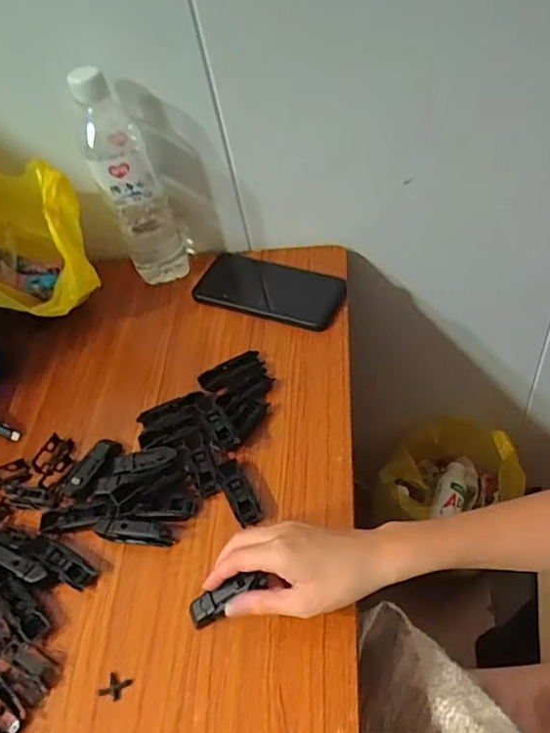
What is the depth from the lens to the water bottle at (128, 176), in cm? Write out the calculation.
Edge pixels: (78, 67), (171, 282)
True size across the line of sight ≈ 25.0 cm
Size in the image = √((171 − 78)² + (282 − 67)²) = 234 px
Focal length ≈ 560 px
Distance from the camera = focal length × true size / size in the image = 560 × 25.0 / 234 = 59.8 cm
